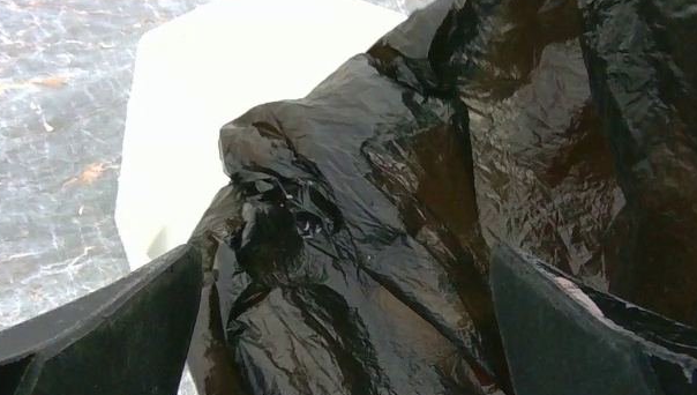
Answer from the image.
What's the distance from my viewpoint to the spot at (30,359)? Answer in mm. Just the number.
71

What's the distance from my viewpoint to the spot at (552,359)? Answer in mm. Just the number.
103

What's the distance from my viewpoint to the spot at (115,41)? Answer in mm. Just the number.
514

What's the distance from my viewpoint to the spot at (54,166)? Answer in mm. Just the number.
450

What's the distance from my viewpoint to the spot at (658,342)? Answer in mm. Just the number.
76

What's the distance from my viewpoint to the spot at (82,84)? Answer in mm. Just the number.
484

